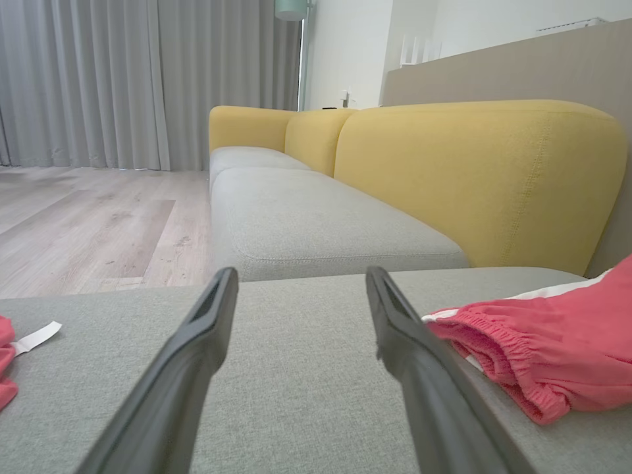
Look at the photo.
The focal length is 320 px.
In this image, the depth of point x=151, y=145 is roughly three thousand two hundred thirty-eight millimetres.
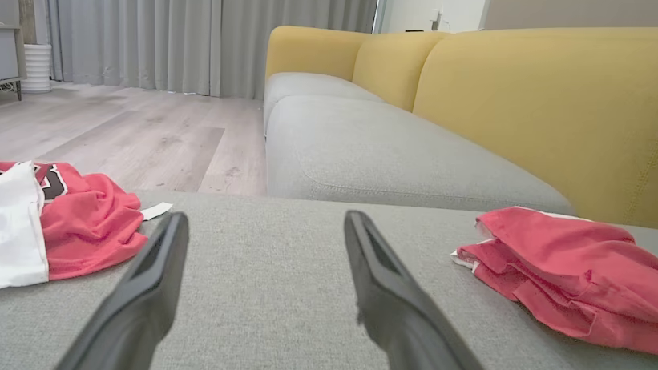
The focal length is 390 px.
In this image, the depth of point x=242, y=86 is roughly three thousand six hundred seventy-seven millimetres.
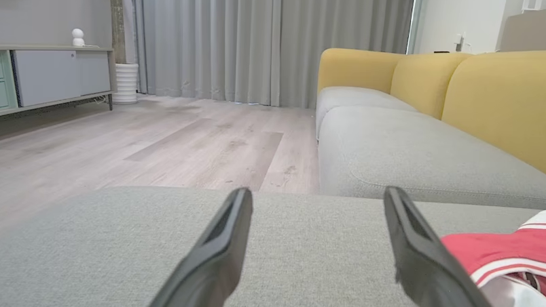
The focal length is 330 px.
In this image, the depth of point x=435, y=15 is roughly two thousand seven hundred nineteen millimetres.
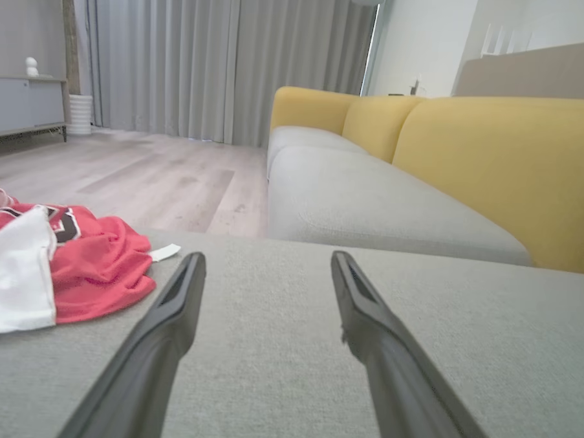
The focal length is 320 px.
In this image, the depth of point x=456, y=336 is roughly two hundred ninety-eight millimetres.
